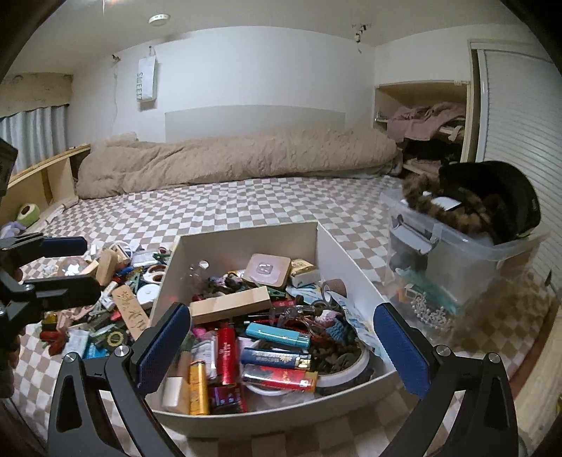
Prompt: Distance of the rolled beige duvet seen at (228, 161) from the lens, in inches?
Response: 38.3

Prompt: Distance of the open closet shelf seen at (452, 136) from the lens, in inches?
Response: 26.3

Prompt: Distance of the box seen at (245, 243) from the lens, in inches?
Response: 15.5

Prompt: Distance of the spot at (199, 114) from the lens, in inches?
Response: 42.3

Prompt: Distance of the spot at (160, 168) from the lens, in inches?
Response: 37.0

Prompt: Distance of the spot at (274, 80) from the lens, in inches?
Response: 41.5

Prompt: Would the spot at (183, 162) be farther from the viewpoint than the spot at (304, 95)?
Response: no

